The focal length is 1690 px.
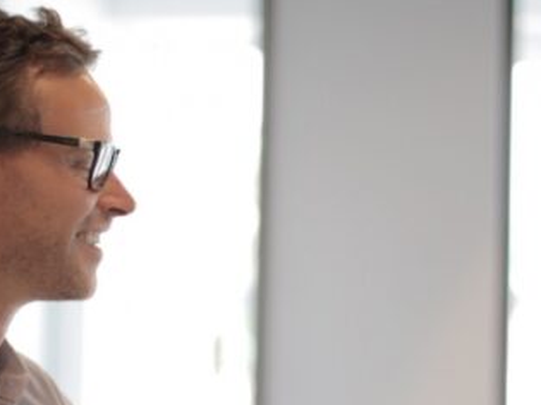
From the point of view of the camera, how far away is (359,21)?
17.2 feet

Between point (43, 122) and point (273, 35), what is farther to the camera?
point (273, 35)

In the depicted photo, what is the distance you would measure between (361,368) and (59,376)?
1.13m

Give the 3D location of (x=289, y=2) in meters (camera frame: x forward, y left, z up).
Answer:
(5.28, -0.06, 0.62)

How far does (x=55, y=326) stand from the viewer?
18.8 feet

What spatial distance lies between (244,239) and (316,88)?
572 mm

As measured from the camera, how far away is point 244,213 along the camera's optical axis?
5.48m

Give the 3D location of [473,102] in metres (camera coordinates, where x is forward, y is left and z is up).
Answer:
(5.19, -0.62, 0.31)

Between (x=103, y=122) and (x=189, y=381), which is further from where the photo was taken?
(x=189, y=381)

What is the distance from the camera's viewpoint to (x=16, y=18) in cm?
217

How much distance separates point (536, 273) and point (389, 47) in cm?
238

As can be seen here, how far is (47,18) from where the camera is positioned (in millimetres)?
2246

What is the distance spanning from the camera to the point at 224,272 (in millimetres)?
5539

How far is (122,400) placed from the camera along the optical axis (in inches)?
224

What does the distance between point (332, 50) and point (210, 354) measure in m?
1.08

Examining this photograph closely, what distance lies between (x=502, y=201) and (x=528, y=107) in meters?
2.17

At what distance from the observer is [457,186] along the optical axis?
17.0 ft

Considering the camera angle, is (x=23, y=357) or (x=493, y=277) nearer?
(x=23, y=357)

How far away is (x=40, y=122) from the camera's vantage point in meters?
2.11

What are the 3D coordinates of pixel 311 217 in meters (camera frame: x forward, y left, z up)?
(5.22, -0.13, -0.05)

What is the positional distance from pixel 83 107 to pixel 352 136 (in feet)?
10.2
